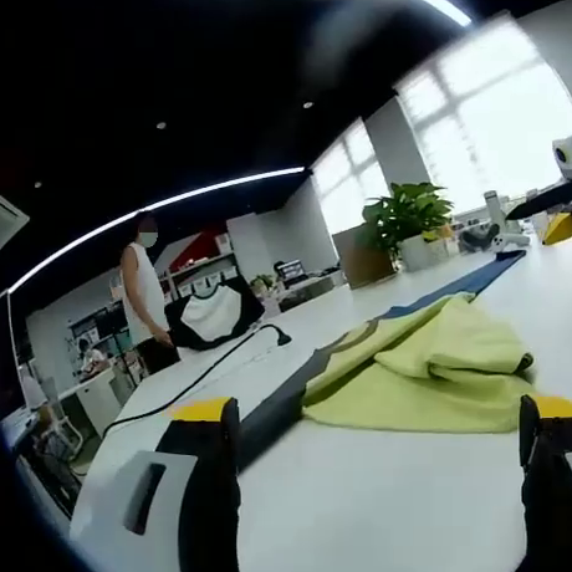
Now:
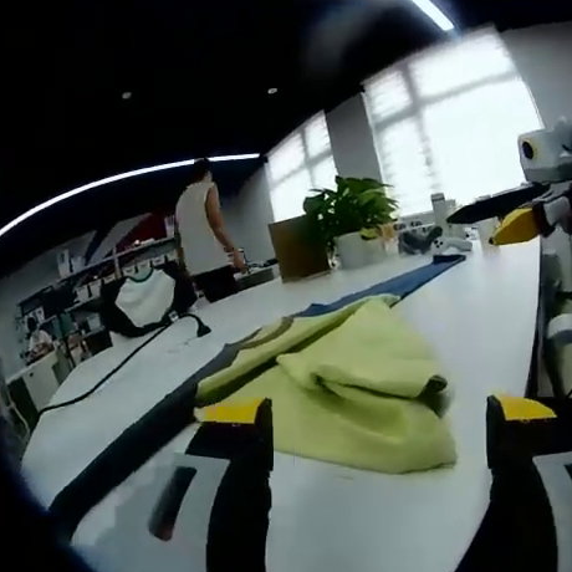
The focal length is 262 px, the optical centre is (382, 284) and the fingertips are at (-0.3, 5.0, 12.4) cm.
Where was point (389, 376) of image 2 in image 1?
[491, 357]
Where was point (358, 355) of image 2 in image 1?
[460, 343]
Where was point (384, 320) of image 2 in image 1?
[470, 314]
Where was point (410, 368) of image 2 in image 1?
[506, 350]
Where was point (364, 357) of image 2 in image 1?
[466, 344]
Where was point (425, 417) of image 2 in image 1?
[522, 386]
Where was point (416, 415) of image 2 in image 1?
[516, 385]
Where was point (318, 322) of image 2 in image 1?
[406, 322]
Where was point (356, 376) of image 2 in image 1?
[464, 360]
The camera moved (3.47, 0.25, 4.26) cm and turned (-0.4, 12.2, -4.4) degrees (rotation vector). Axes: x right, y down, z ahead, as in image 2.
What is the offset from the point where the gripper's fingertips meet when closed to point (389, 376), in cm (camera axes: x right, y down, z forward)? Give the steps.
In image 1: (491, 357)
Lens distortion: too large to triangulate
Depth ≈ 16.0 cm
Right of the camera ≈ 0.5 cm
Down from the camera ≈ 5.9 cm
Offset = (right, down, depth) - fingertips = (0.5, 5.9, 16.0) - (-0.3, 5.0, 12.4) = (0.8, 0.9, 3.6) cm
Between the fingers? no
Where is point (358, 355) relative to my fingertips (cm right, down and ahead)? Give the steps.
In image 1: (460, 343)
Lens distortion: too large to triangulate
Depth ≈ 20.6 cm
Right of the camera = (x - centre x) * depth / focal length = (358 - 382) * 20.6 / 262 = -1.9 cm
Down from the camera = (y - centre y) * depth / focal length = (355 - 284) * 20.6 / 262 = 5.6 cm
Offset = (right, down, depth) - fingertips = (-1.9, 5.6, 20.6) - (-0.3, 5.0, 12.4) = (-1.6, 0.6, 8.2) cm
Between the fingers? no
